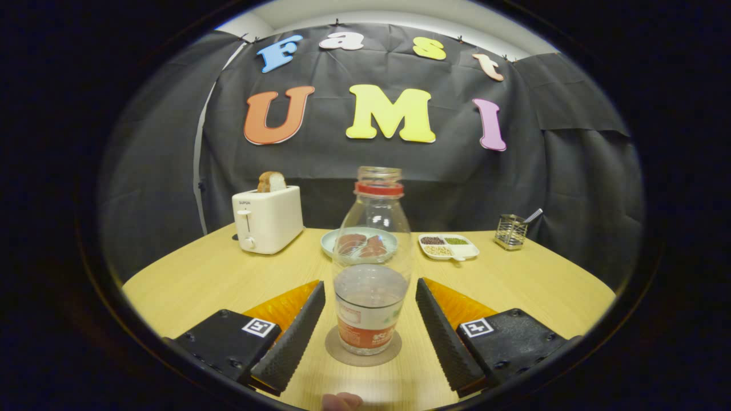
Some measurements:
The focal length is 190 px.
Guess how far pixel 225,228 is from the lens. I need it in inches. Return JSON.
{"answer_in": 20.3}
I want to know how far pixel 494,244 is from pixel 429,112. I need it in inches. Return JSON.
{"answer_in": 24.6}
Say which is more distant from the camera: pixel 494,244 or pixel 436,125. Return JSON.
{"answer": "pixel 436,125"}
Of pixel 329,170 and pixel 278,182, which lies nearer to the camera? Return JSON.
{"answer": "pixel 278,182"}
